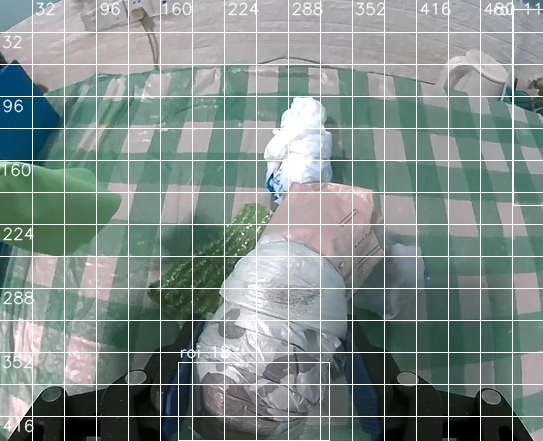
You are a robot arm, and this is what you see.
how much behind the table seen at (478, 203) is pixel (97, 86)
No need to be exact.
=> 7 centimetres.
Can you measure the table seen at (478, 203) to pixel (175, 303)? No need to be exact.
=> 26 centimetres.
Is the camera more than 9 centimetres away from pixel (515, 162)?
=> Yes.
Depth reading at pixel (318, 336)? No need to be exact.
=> 9 centimetres.
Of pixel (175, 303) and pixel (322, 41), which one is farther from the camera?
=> Pixel (322, 41).
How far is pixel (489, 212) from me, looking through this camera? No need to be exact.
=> 22 centimetres.
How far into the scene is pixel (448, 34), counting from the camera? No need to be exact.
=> 58 centimetres.
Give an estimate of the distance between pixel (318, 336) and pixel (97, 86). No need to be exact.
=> 36 centimetres.
